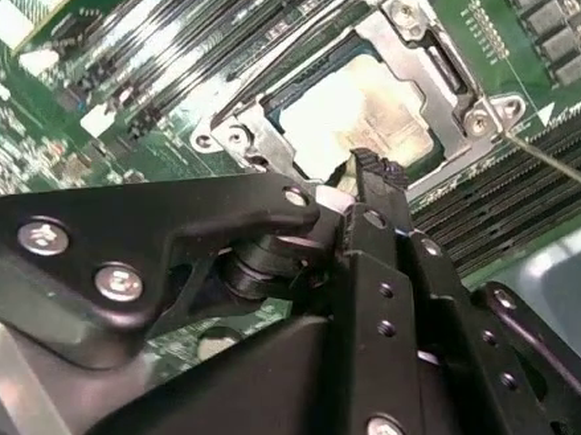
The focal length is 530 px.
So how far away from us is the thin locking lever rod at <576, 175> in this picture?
18.6 cm
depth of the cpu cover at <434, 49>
16.5 cm
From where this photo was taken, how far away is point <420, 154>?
18.1 cm
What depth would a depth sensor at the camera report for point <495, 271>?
21.5 cm
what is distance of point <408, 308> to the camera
9.0 cm
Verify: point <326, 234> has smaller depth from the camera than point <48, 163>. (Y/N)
Y
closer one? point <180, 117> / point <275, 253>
point <275, 253>
